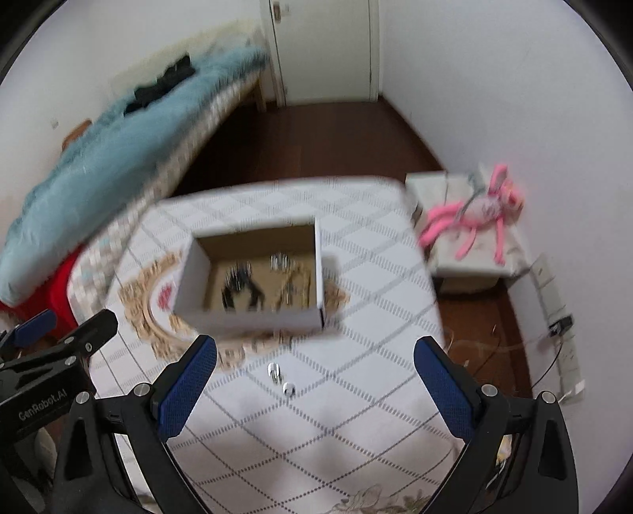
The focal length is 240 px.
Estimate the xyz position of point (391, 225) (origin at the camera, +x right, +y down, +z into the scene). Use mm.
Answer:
(124, -69, 377)

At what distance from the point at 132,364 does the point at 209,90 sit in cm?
113.4

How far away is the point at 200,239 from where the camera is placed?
0.315m

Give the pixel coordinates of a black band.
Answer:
(241, 290)

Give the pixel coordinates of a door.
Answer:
(328, 51)

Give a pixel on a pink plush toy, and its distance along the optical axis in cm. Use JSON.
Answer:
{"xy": [474, 213], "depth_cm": 63.3}

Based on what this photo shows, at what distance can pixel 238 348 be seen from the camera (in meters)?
0.288

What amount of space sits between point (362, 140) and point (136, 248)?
1396 millimetres

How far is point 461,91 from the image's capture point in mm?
671

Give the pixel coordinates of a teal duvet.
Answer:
(99, 169)

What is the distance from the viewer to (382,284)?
0.322 meters

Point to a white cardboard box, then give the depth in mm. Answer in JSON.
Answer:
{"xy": [253, 318], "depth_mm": 255}

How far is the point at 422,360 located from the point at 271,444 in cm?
22.3

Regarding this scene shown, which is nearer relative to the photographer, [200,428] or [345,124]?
[200,428]

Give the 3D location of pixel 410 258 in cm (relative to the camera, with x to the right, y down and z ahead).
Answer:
(14.1, -1.5, 34.0)

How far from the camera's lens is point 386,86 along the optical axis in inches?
62.19

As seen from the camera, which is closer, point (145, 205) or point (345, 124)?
point (145, 205)

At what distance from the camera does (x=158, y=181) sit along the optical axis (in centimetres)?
54.9

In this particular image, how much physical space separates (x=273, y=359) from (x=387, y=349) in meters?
0.139

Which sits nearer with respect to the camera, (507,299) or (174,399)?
(174,399)

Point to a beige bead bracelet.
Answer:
(294, 288)

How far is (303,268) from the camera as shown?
340mm

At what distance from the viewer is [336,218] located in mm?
395
